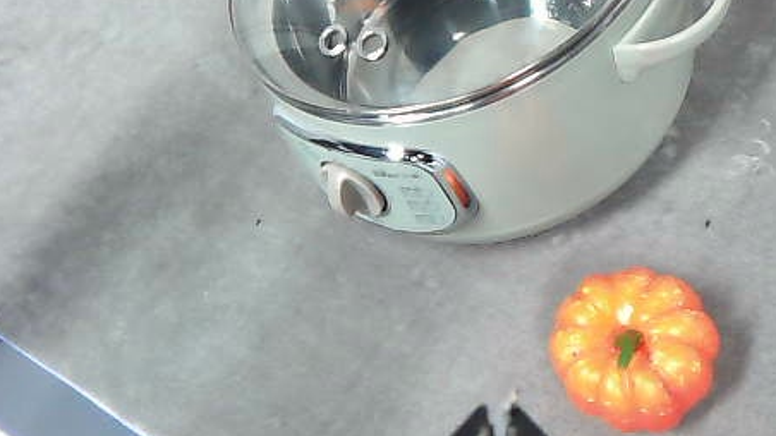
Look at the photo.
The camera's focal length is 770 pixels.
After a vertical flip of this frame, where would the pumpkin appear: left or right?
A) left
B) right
B
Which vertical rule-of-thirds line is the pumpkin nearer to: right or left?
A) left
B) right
B
